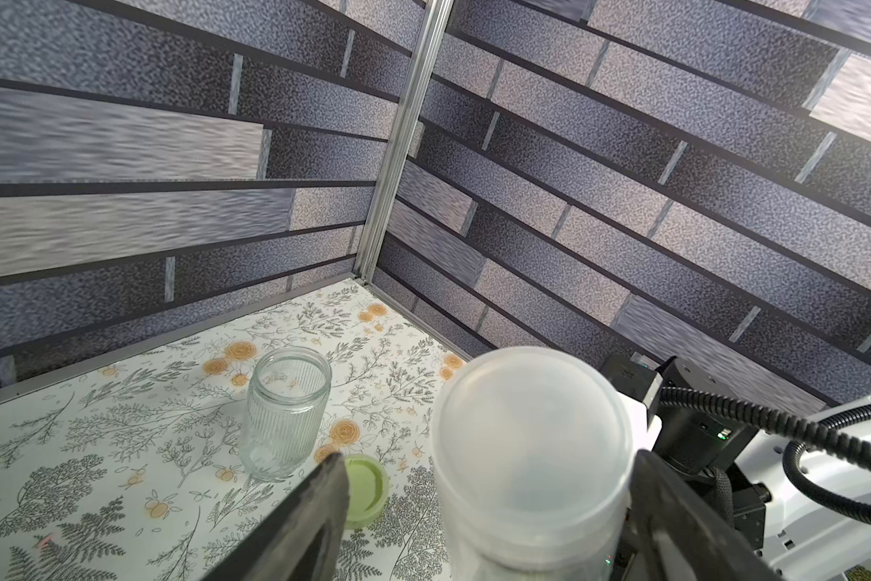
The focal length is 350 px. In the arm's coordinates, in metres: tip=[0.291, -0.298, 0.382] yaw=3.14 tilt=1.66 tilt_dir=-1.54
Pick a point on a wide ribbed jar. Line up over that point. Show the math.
Wide ribbed jar: pixel (289, 382)
Spot straight below the gripper: (452, 535)
Offset right in the picture: about -0.137 m
Offset up in the picture: about 0.232 m
Picture right, in the arm's axes = (cos(yaw), sin(yaw)) = (cos(3.14), sin(3.14)) = (-1.000, 0.002)
Picture up, in the arm's axes = (-sin(yaw), cos(yaw)) = (-0.002, -1.000)
Move = offset right * picture right + offset up * picture up = -0.137 * (-1.000, 0.002) + 0.232 * (-0.002, -1.000) = (0.137, -0.232) m
Target = tip + move = (0.291, -0.298) + (0.137, -0.232) = (0.428, -0.530) m
Distance to move = sqrt(0.137^2 + (-0.232)^2) = 0.269 m
Already lined up (within 0.02 m)? 0.269 >= 0.02, so no
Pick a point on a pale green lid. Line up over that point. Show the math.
Pale green lid: pixel (366, 473)
Spot straight below the gripper: (452, 535)
Offset right in the picture: about -0.033 m
Offset up in the picture: about 0.257 m
Picture right, in the arm's axes = (cos(yaw), sin(yaw)) = (cos(3.14), sin(3.14)) = (-1.000, 0.002)
Picture up, in the arm's axes = (-sin(yaw), cos(yaw)) = (-0.002, -1.000)
Move = offset right * picture right + offset up * picture up = -0.033 * (-1.000, 0.002) + 0.257 * (-0.002, -1.000) = (0.032, -0.257) m
Target = tip + move = (0.291, -0.298) + (0.032, -0.257) = (0.323, -0.555) m
Distance to move = sqrt(0.032^2 + (-0.257)^2) = 0.259 m
Already lined up (within 0.02 m)? 0.259 >= 0.02, so no
